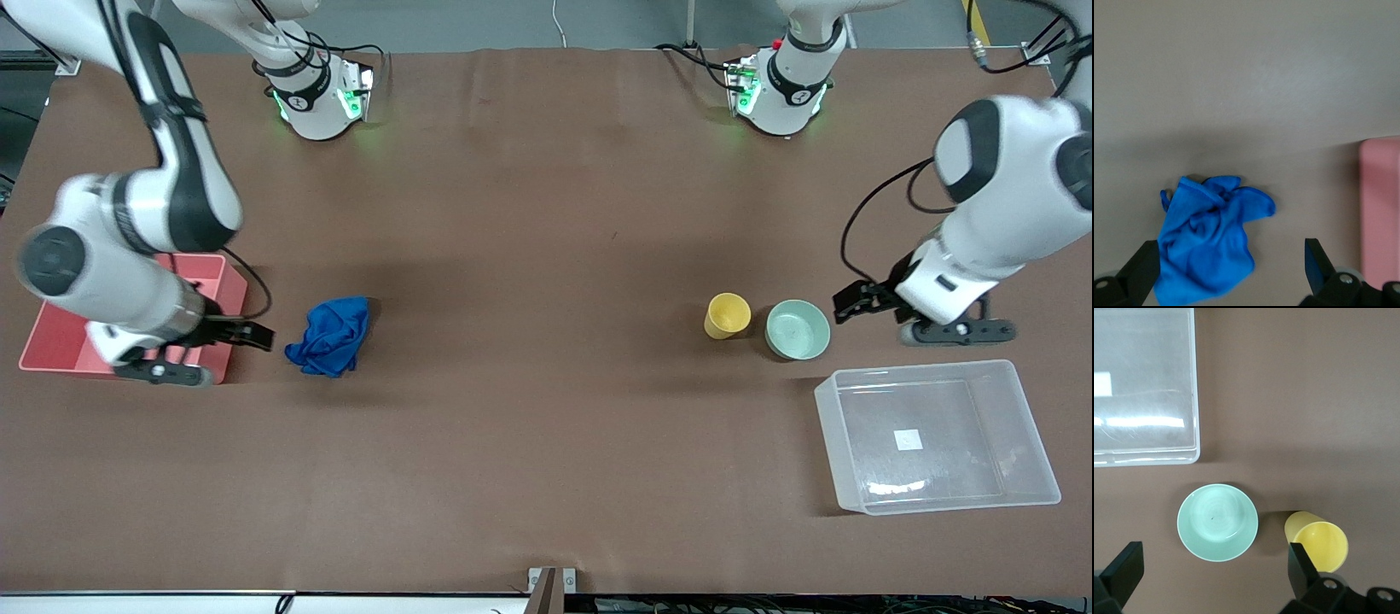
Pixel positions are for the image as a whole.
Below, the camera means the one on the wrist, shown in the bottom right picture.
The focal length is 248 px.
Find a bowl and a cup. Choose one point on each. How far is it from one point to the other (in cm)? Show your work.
Bowl: pixel (1217, 521), depth ≈ 40.5 cm
Cup: pixel (1317, 541), depth ≈ 39.2 cm
Gap across the image ≈ 16.3 cm
Depth gap = 40.5 - 39.2 = 1.3 cm
Straight-line distance = √(gap across the image² + depth gap²) = √(16.3² + 1.3²) = 16.4 cm
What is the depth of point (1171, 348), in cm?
37.4
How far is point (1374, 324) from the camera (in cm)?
38.2
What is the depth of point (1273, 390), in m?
0.387
